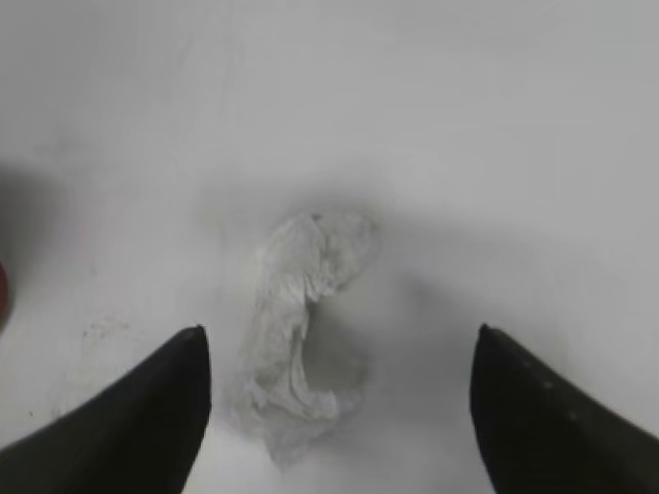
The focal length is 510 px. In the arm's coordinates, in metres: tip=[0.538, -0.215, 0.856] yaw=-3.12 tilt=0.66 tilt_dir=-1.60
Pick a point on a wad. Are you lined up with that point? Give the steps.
Wad: at (301, 333)
Going straight down, the gripper lands at: (326, 373)
Offset right in the picture ≈ -0.012 m
Offset up in the picture ≈ 0.017 m
Picture right, in the arm's axes = (cos(yaw), sin(yaw)) = (cos(-3.12), sin(-3.12)) = (-1.000, -0.022)
Picture up, in the arm's axes = (-sin(yaw), cos(yaw)) = (0.022, -1.000)
Move = offset right × picture right + offset up × picture up = -0.012 × (-1.000, -0.022) + 0.017 × (0.022, -1.000) = (0.012, -0.017) m
Goal = tip + move = (0.538, -0.215) + (0.012, -0.017) = (0.550, -0.232) m
Distance to move = √(0.012² + (-0.017)²) = 0.021 m
Lined up (within 0.02 m)? 0.021 ≥ 0.02, so no
